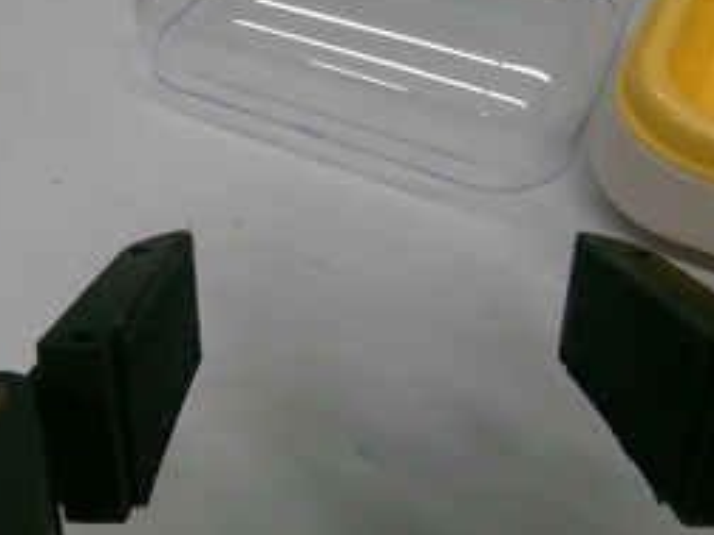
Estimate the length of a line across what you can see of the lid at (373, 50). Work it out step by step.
Actual size ≈ 14.0 cm
Edges: (148, 50), (613, 50)
Apparent size = 613 − 148 = 465 px
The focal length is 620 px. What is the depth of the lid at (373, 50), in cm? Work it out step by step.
Distance = focal length × actual size / apparent size = 620 × 14.0 / 465 = 18.7 cm
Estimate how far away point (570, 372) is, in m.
0.096
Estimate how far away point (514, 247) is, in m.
0.143
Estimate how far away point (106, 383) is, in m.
0.066
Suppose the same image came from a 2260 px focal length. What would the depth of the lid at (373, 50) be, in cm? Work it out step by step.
Distance = focal length × actual size / apparent size = 2260 × 14.0 / 465 = 68.0 cm
